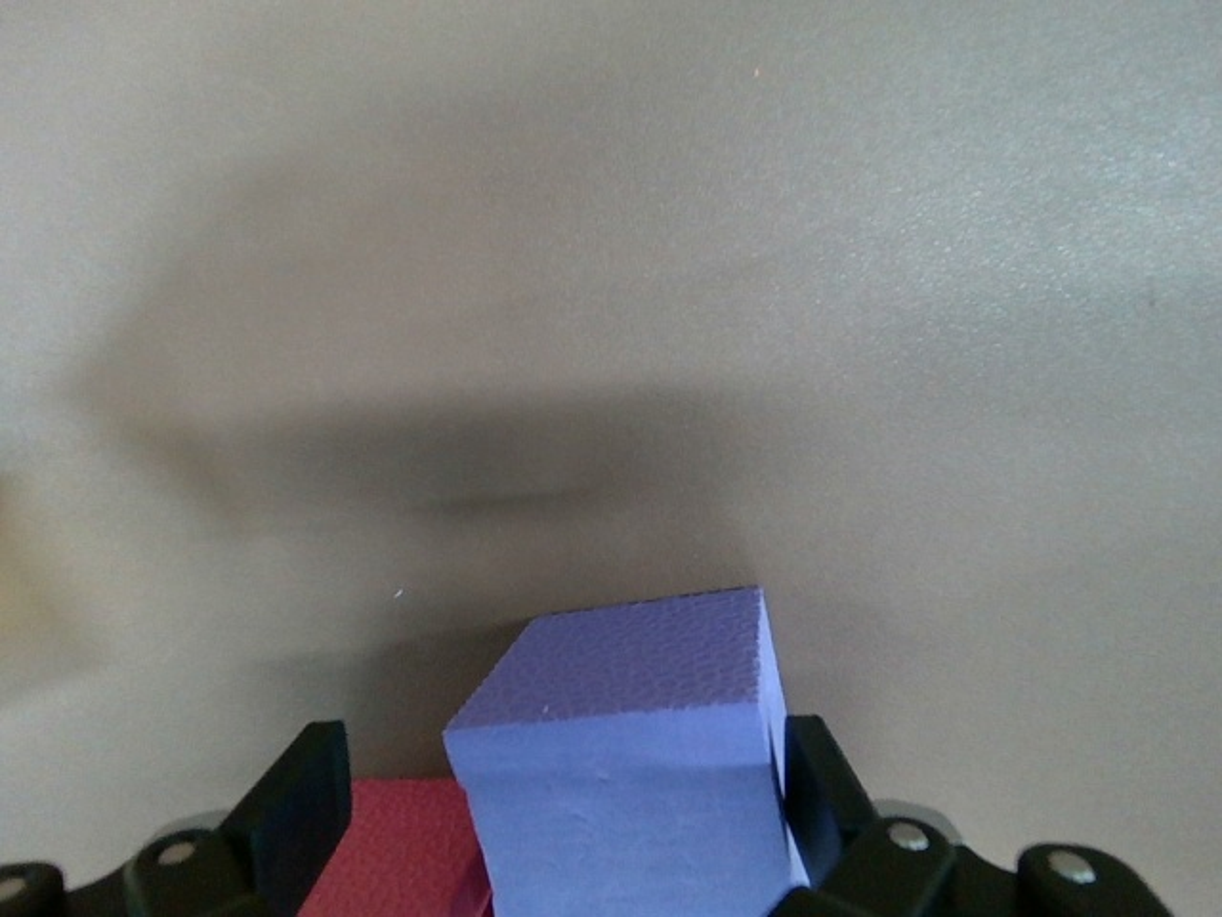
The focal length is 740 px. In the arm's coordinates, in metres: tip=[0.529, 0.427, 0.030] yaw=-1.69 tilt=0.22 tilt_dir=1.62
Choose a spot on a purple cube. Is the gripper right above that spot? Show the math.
Purple cube: pixel (631, 765)
Spot straight below the gripper: (566, 730)
Offset right in the image ~ 0.020 m
Offset up in the image ~ 0.009 m (as if seen from straight overhead; perspective puts the point's pixel below the landing spot)
Image right, in the arm's axes = (cos(yaw), sin(yaw)) = (cos(-1.69), sin(-1.69)) = (-0.119, -0.993)
Image up, in the arm's axes = (-sin(yaw), cos(yaw)) = (0.993, -0.119)
Move = offset right * image right + offset up * image up = 0.020 * (-0.119, -0.993) + 0.009 * (0.993, -0.119) = (0.007, -0.021) m
Goal = tip + move = (0.529, 0.427) + (0.007, -0.021) = (0.536, 0.406) m
Length of the move = sqrt(0.007**2 + (-0.021)**2) = 0.022 m
Lined up (within 0.02 m)? 0.022 >= 0.02, so no
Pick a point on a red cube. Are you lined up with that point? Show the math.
Red cube: pixel (392, 851)
Spot straight below the gripper: (566, 730)
Offset right in the image ~ -0.045 m
Offset up in the image ~ -0.037 m
Image right, in the arm's axes = (cos(yaw), sin(yaw)) = (cos(-1.69), sin(-1.69)) = (-0.119, -0.993)
Image up, in the arm's axes = (-sin(yaw), cos(yaw)) = (0.993, -0.119)
Move = offset right * image right + offset up * image up = -0.045 * (-0.119, -0.993) + (-0.037) * (0.993, -0.119) = (-0.031, 0.049) m
Goal = tip + move = (0.529, 0.427) + (-0.031, 0.049) = (0.498, 0.476) m
Length of the move = sqrt((-0.031)**2 + 0.049**2) = 0.058 m
Lined up (within 0.02 m)? 0.058 >= 0.02, so no
